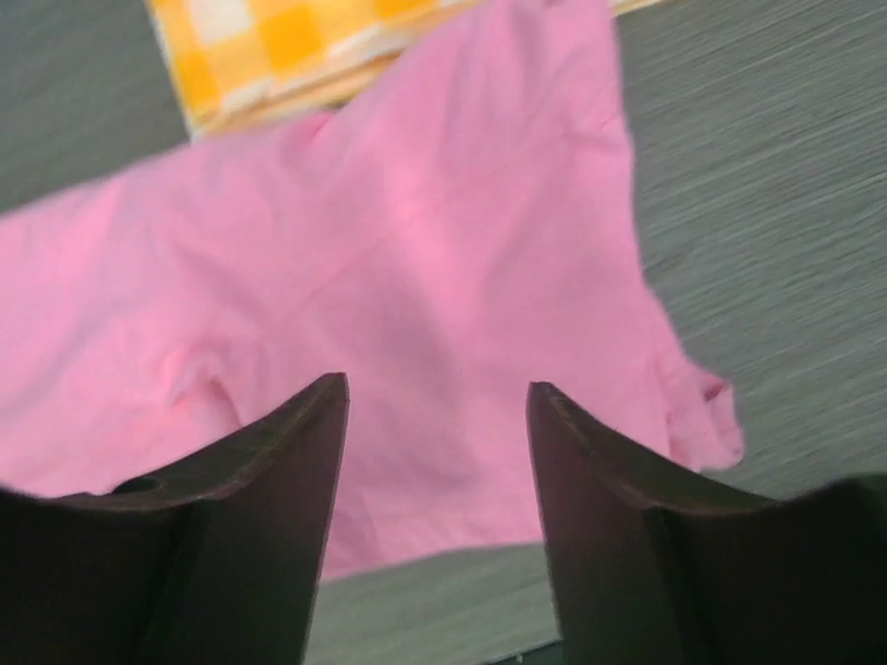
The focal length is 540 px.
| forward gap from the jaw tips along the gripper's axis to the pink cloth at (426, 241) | 114 mm. |
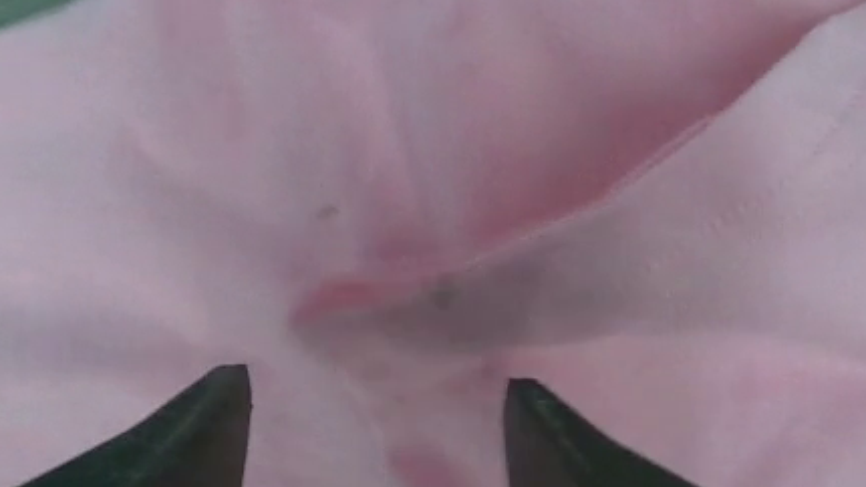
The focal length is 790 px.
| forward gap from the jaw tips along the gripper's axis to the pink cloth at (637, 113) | 68 mm. |
